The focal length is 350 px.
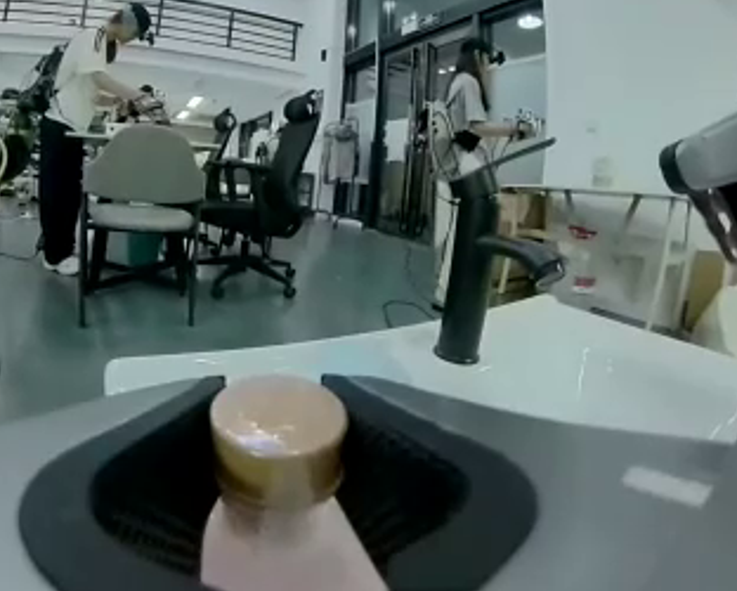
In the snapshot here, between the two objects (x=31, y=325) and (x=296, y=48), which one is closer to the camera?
(x=31, y=325)

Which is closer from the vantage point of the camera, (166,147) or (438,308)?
(166,147)

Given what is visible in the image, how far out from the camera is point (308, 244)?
3382 millimetres

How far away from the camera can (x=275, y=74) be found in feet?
16.610

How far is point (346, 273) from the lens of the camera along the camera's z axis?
2.605 metres

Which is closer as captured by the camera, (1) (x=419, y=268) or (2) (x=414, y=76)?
(1) (x=419, y=268)

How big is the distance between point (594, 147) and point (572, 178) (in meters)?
0.284

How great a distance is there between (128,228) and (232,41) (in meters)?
5.332

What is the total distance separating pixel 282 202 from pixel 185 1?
5.191 m

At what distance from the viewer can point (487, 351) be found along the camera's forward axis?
0.386 metres

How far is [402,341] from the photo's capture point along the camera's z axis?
0.375 metres

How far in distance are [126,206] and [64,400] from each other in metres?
0.716

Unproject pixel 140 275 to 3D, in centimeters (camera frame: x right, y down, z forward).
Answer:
(-118.9, -6.3, 164.0)

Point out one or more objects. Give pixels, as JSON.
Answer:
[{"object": "tan cap", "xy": [279, 443]}]

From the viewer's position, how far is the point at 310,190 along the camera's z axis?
5.528 m

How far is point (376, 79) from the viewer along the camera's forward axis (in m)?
4.554

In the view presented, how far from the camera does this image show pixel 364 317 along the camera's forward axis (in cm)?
181.8

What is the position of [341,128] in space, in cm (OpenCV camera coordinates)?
(-32.4, -237.7, 475.4)
